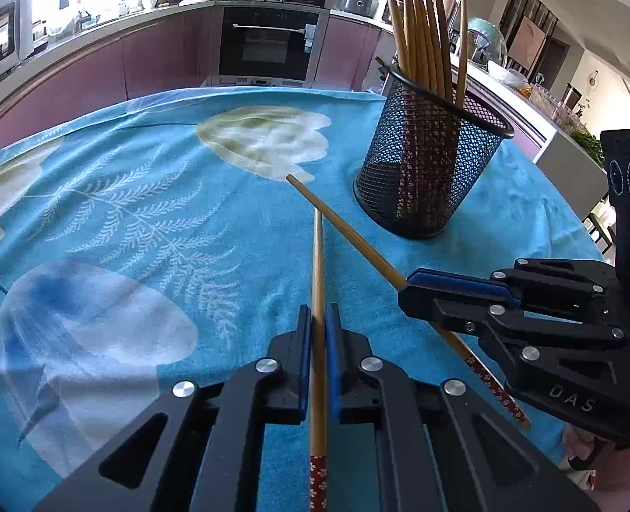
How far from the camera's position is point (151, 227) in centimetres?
14.5

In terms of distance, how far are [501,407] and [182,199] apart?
243 mm

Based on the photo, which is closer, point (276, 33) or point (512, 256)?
point (512, 256)

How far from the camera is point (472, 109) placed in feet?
0.515

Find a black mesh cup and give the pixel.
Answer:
(427, 166)

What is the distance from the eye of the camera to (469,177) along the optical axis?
0.473 feet

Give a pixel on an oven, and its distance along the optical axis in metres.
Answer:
(267, 44), 1.667 metres

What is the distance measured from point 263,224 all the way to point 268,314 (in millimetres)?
59

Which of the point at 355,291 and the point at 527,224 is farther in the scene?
the point at 527,224

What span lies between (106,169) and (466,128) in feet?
0.832

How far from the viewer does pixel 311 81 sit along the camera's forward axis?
1.997m

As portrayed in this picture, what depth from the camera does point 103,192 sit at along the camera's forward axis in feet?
0.491

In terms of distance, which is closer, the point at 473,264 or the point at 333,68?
the point at 473,264

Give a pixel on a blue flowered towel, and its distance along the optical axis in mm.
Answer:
[138, 206], 151 mm

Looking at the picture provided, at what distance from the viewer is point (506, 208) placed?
0.242 metres

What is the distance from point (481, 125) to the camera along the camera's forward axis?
10.6 centimetres

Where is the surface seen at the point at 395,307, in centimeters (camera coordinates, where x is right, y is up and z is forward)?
(4.6, -3.0, 14.8)

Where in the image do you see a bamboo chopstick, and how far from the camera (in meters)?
[317, 267], 0.144 meters

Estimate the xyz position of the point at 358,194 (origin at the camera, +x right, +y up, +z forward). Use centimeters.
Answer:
(3.2, 4.5, 19.3)

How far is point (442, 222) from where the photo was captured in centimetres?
18.0

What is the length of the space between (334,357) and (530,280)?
10.6cm
